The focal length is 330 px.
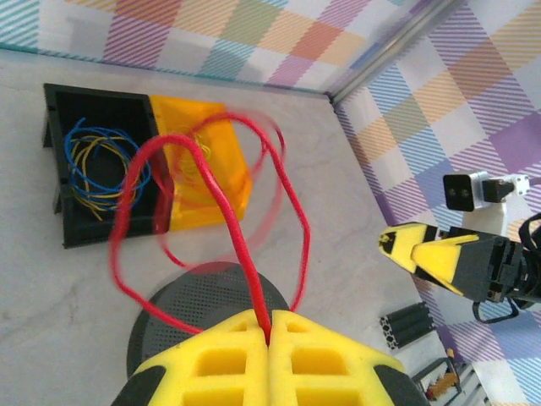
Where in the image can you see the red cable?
[244,255]

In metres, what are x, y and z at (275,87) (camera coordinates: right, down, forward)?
(0.024, -0.276, 0.784)

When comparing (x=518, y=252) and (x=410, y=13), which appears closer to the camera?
(x=518, y=252)

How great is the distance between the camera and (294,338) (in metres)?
0.074

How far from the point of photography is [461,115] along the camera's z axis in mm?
710

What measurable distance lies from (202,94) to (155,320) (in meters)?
0.423

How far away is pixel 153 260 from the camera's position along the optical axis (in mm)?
436

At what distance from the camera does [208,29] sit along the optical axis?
21.85 inches

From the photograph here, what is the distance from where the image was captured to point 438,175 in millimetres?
761

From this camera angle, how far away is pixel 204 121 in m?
0.519

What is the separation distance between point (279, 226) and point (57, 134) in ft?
1.180

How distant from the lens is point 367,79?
2.792ft

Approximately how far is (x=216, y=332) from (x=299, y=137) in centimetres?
68.4

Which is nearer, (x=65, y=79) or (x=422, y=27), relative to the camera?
(x=65, y=79)

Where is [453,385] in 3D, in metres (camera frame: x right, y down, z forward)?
(0.372, 0.359, 0.650)

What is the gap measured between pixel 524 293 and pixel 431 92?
0.546 meters

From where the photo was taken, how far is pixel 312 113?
2.614ft

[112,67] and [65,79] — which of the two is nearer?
[65,79]
